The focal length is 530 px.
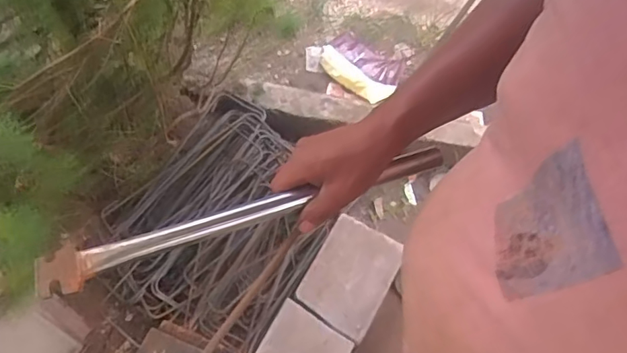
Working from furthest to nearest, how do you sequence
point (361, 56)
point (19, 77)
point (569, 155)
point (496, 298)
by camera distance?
point (361, 56) → point (19, 77) → point (496, 298) → point (569, 155)

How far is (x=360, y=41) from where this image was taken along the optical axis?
1.695 m

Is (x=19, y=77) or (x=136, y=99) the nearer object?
(x=19, y=77)

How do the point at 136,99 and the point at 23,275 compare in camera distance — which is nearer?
the point at 23,275

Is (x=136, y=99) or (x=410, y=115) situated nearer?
(x=410, y=115)

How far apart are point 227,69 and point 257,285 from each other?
23.92 inches

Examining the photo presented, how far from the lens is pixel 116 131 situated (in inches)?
52.90

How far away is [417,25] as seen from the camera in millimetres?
1712

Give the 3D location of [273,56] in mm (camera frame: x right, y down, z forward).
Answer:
(-121, -362, 1597)

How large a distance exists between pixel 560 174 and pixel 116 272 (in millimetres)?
1150

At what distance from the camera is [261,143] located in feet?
4.604

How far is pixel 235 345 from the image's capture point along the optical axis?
4.221ft

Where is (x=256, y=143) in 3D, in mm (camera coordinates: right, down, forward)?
(-151, -86, 1403)

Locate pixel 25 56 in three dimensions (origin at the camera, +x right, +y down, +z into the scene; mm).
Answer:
(-625, -260, 1151)

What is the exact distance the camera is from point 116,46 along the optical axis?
131.4cm

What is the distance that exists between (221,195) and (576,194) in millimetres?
1171

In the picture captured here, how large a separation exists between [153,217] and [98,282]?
0.200 m

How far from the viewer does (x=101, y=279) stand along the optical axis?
1.224 m

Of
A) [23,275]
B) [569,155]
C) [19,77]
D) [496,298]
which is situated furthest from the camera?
[19,77]

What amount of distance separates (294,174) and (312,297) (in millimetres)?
869

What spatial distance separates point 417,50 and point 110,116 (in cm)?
94.6

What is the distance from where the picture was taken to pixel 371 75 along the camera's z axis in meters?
1.651

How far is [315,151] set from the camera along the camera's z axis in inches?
19.18
